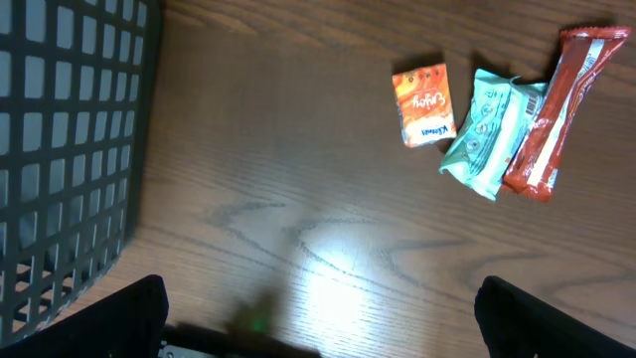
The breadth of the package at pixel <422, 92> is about 5.0 cm.
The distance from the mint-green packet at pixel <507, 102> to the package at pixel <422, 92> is 7.8 cm.
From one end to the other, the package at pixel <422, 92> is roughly 7.3 cm.
